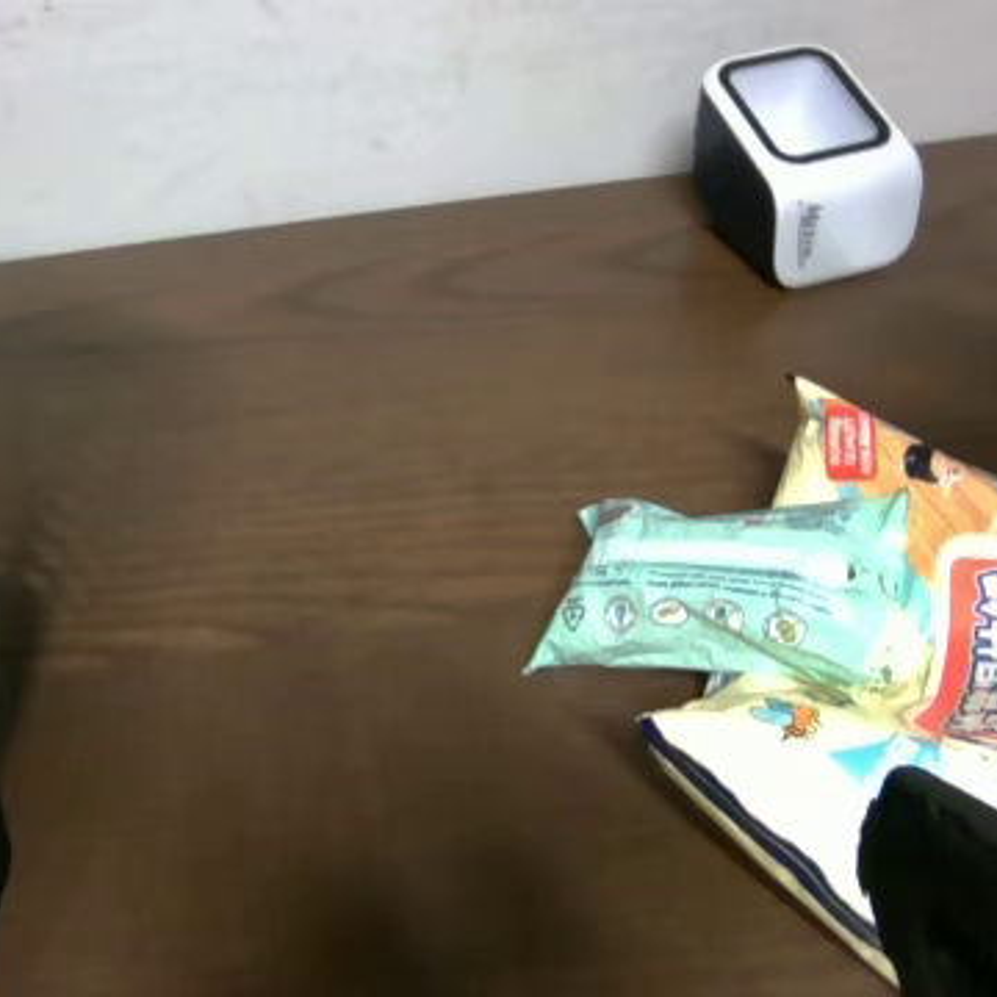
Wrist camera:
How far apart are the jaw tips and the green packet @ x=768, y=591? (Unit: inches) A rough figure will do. 9 in from the fingertips.
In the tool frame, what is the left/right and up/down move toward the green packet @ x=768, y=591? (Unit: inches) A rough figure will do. It's 4 in to the right and 3 in down.
